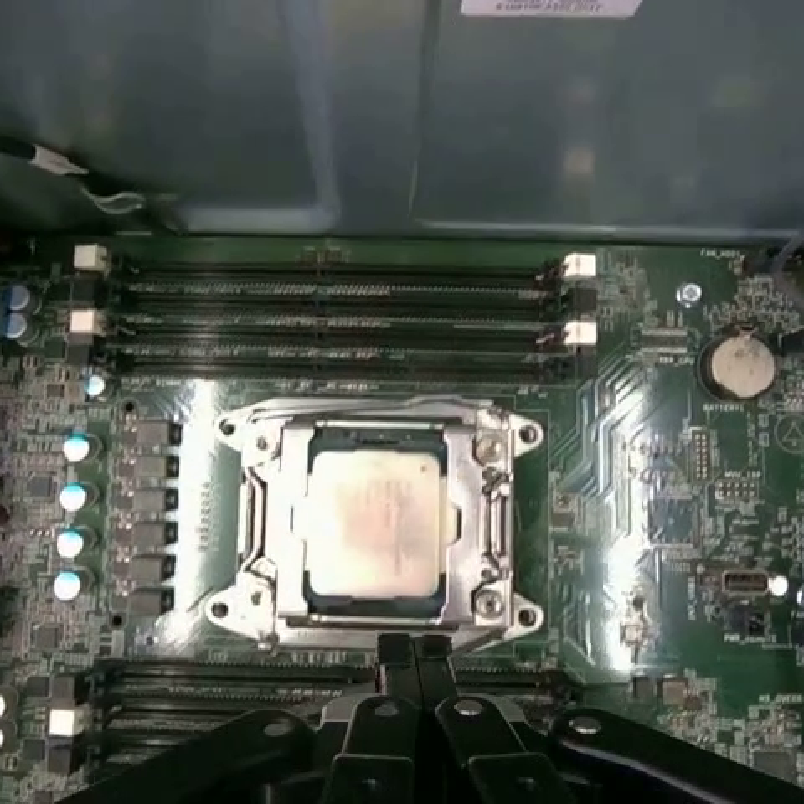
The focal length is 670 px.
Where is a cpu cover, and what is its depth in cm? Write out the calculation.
Position in the image: (496, 505)
Edge pixels: (368, 401), (368, 649)
Size in the image = 649 − 401 = 248 px
Real size ≈ 7.5 cm
Depth = focal length × real size / size in the image = 670 × 7.5 / 248 = 20.3 cm
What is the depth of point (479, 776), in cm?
8.9
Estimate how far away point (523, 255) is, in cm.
21.2
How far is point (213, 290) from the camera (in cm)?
21.2
